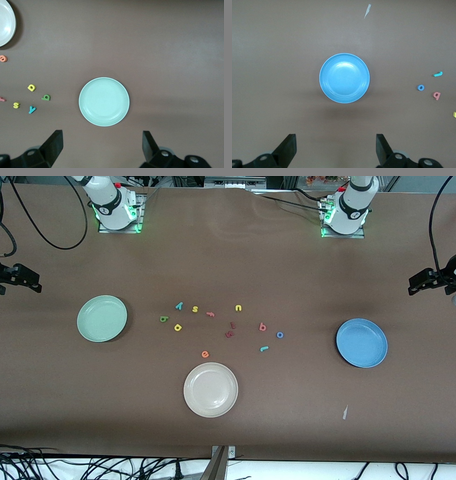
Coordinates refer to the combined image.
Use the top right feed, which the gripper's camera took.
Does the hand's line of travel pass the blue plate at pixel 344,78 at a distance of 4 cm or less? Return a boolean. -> false
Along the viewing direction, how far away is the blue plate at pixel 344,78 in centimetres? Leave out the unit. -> 54.9
